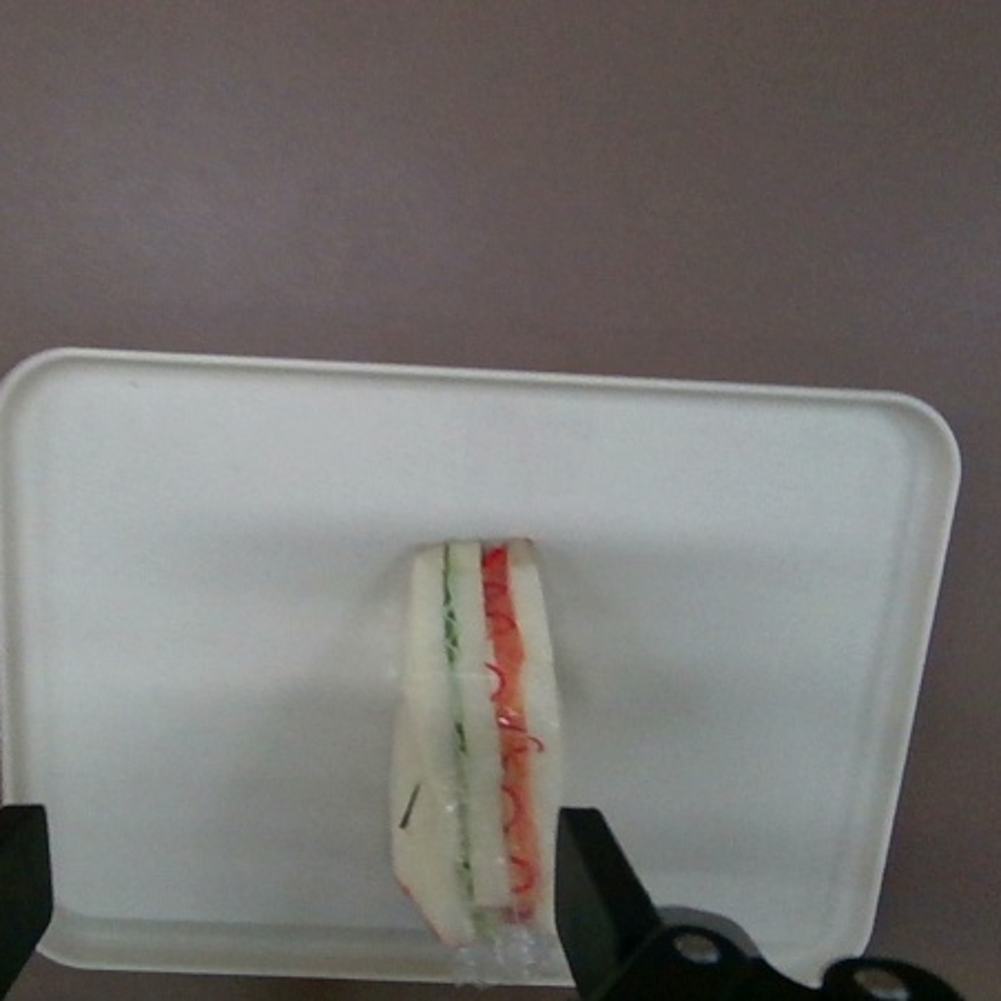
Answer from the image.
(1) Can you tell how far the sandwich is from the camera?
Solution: approximately 30.3 cm
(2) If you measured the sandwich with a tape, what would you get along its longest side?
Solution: approximately 14.8 cm
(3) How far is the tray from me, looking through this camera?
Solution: approximately 35.6 cm
